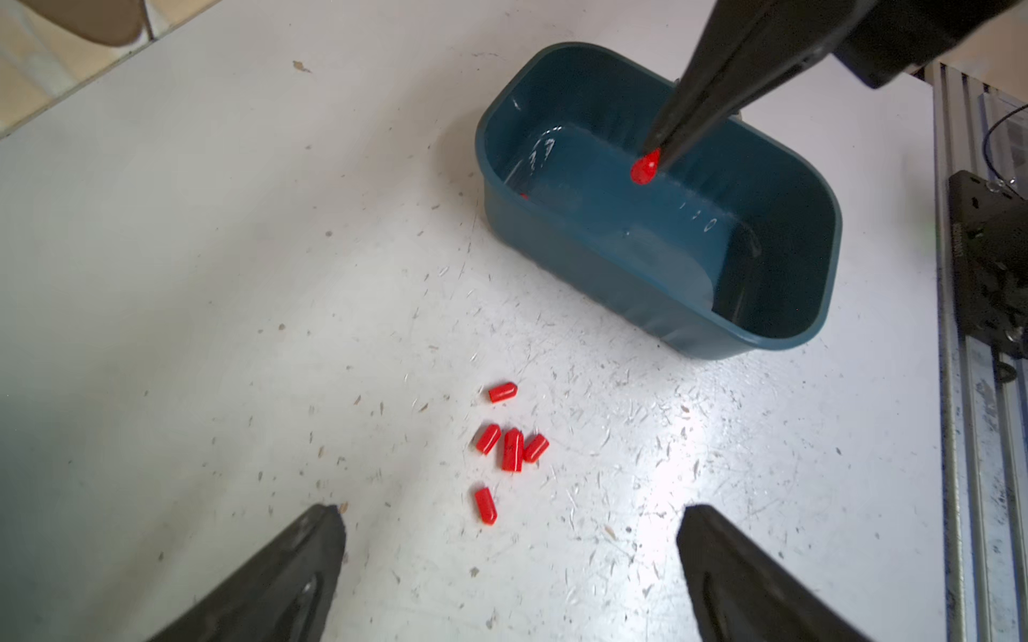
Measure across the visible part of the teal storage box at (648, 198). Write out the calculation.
Actual size ≈ 24.1 cm
Endpoints: (491, 104), (828, 306)
Apparent size = √((828 - 491)² + (306 - 104)²) = 393 px
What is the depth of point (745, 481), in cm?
23.7
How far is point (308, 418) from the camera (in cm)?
21.4
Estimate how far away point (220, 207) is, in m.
0.256
